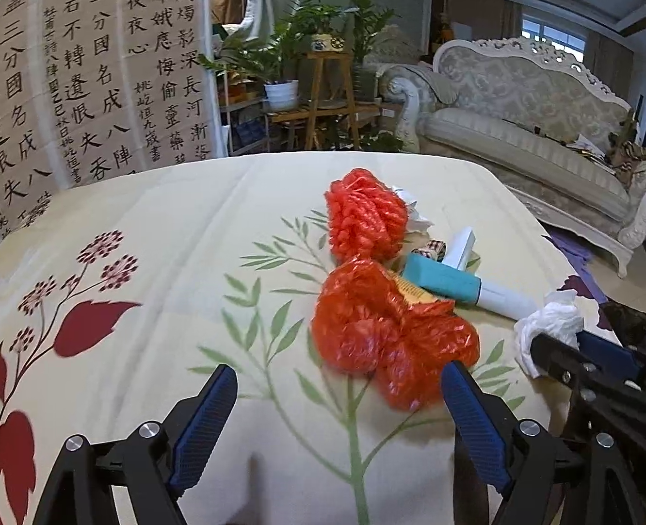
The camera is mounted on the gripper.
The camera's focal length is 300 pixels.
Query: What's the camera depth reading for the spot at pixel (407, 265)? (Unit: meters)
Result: 0.18 metres
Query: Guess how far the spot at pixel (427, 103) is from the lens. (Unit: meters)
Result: 1.44 metres
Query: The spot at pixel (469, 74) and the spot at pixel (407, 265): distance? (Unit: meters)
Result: 2.25 metres
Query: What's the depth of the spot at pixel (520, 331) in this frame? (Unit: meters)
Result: 0.14 metres
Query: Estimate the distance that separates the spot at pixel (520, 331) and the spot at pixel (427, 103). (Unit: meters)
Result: 1.68 metres
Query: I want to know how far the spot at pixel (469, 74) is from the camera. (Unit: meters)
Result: 1.65 metres
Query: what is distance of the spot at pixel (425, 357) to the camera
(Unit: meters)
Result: 0.12 metres
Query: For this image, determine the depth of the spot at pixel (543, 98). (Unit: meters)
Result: 1.39 metres
